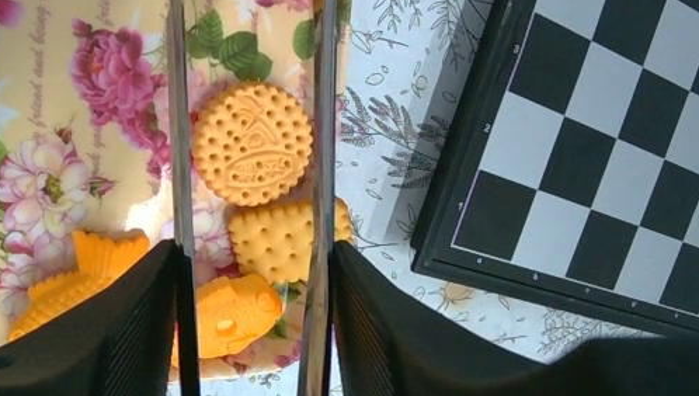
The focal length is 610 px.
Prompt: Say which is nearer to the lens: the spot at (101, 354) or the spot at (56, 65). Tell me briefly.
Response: The spot at (101, 354), I think.

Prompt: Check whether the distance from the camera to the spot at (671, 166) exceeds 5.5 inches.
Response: yes

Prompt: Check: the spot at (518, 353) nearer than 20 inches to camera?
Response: yes

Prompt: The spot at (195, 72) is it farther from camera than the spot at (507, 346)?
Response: no

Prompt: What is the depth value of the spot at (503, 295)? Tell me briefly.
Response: It's about 12.7 inches away.

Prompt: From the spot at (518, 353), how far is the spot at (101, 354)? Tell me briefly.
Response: 11.5 inches

